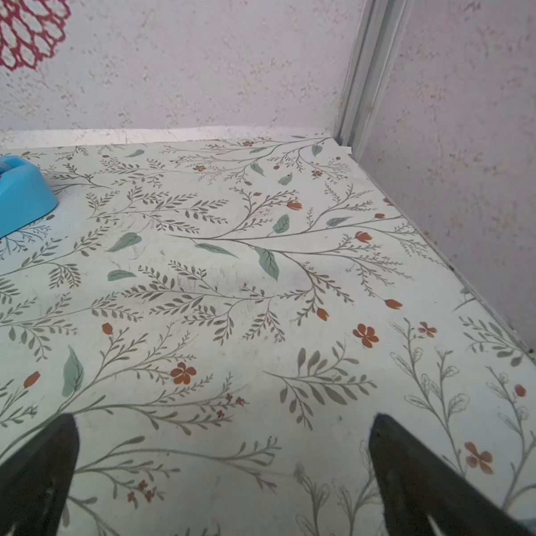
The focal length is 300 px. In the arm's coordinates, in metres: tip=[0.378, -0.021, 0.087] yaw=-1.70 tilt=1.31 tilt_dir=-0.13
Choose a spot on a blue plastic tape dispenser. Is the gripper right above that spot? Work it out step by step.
Blue plastic tape dispenser: pixel (3, 198)
Where the gripper would land: (226, 500)
Offset right in the picture ≈ -0.197 m
Offset up in the picture ≈ 0.192 m
Picture right, in the arm's axes = (cos(yaw), sin(yaw)) = (cos(-1.70), sin(-1.70)) = (-0.129, -0.992)
Picture up, in the arm's axes = (-sin(yaw), cos(yaw)) = (0.992, -0.129)
Move = offset right × picture right + offset up × picture up = -0.197 × (-0.129, -0.992) + 0.192 × (0.992, -0.129) = (0.216, 0.171) m
Goal = tip + move = (0.378, -0.021) + (0.216, 0.171) = (0.594, 0.150) m
Distance to move = √(0.216² + 0.171²) = 0.275 m
Lined up (within 0.02 m)? 0.275 ≥ 0.02, so no
